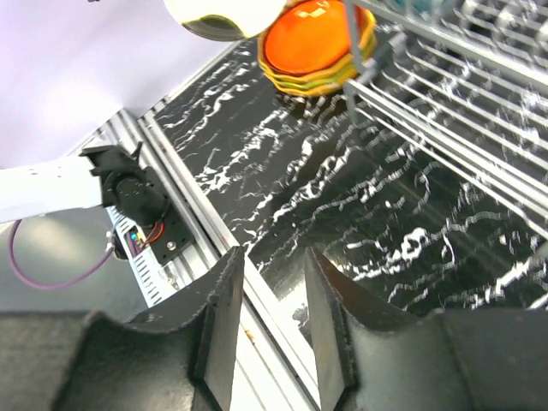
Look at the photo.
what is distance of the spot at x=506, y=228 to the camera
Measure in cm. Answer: around 38.8cm
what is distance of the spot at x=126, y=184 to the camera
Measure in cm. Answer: around 47.0cm
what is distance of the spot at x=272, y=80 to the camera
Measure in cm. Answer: around 57.0cm
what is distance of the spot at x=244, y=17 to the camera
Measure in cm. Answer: around 38.8cm
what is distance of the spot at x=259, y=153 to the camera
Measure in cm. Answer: around 56.1cm
